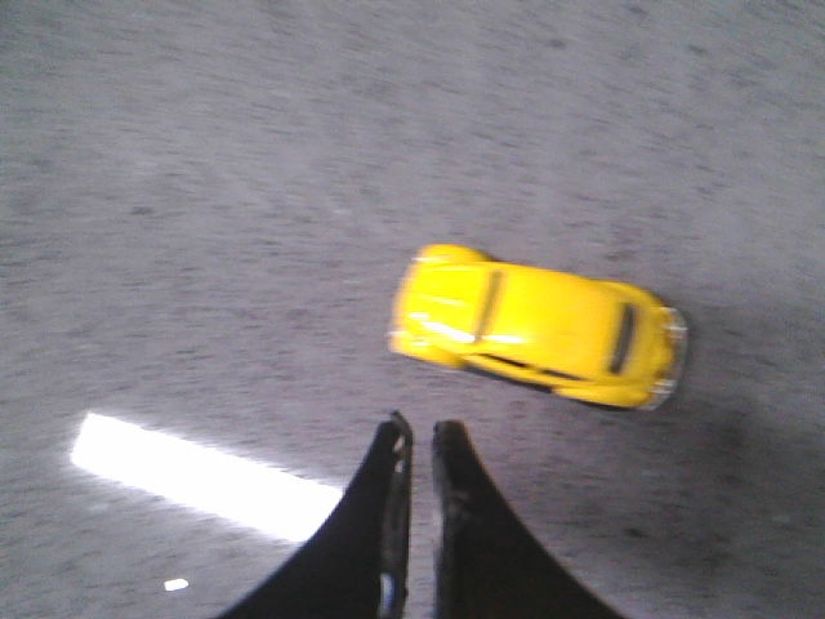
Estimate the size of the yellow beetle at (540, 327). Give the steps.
Real size ≈ 11.1 cm
Endpoints: (398, 295), (680, 359)
Size in pixels = √((680 - 398)² + (359 - 295)²) = 289 px
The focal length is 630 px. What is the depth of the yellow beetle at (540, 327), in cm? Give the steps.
Depth = focal length · real size / size in pixels = 630 · 11.1 / 289 = 24.2 cm
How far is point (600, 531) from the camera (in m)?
0.240
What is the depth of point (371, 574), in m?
0.080
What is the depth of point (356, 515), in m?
0.083
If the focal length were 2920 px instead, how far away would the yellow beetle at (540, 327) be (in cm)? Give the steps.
Depth = focal length · real size / size in pixels = 2920 · 11.1 / 289 = 112.2 cm
